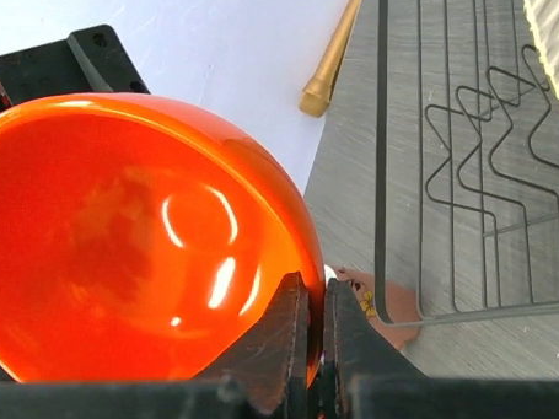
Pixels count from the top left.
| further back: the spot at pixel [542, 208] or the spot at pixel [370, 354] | The spot at pixel [542, 208]. |
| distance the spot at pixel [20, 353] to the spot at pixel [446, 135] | 45.1 centimetres. |
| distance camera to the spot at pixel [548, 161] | 40.0 centimetres. |
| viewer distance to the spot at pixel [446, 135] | 52.7 centimetres. |
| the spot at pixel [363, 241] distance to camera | 63.8 centimetres. |
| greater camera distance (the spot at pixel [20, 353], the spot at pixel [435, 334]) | The spot at pixel [435, 334]. |
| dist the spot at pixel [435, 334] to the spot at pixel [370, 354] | 43.4 centimetres. |
